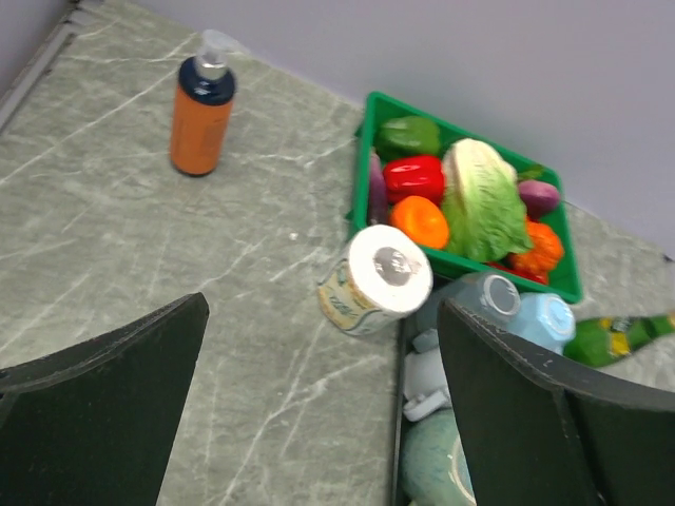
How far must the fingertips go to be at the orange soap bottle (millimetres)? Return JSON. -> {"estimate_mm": 316}
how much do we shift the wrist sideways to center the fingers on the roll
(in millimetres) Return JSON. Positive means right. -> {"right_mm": 47}
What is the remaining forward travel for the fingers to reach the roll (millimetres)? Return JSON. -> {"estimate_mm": 169}
